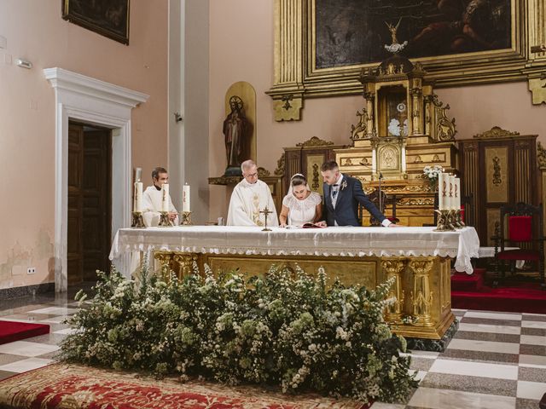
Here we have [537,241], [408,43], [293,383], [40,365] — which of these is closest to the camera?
[293,383]

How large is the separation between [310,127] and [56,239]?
554cm

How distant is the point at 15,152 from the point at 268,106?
554 centimetres

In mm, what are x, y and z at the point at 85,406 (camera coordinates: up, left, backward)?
(-1148, 1061, -3275)

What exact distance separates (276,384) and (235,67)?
9.98 m

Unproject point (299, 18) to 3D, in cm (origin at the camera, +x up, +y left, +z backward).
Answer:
(387, -56, -1201)

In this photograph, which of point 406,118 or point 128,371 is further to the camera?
point 406,118

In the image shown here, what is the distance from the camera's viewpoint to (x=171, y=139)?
11836mm

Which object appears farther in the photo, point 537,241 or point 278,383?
point 537,241

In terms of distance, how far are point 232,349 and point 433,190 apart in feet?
22.0

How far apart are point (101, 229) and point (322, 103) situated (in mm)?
5050

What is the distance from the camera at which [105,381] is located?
12.2 ft

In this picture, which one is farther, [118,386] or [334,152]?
[334,152]

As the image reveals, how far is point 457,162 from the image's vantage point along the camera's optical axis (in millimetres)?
10523

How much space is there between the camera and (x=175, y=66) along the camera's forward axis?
12.0 meters

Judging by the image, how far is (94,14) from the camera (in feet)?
32.5

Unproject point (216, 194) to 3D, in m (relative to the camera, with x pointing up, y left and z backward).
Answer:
(0.22, 1.25, -12.73)

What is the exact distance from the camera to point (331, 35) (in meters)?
11.8

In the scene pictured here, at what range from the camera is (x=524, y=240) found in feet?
29.0

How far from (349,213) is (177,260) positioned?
186 cm

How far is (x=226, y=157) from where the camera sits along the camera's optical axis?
489 inches

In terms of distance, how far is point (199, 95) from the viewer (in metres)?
12.6

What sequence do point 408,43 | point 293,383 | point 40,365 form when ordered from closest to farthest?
point 293,383 < point 40,365 < point 408,43
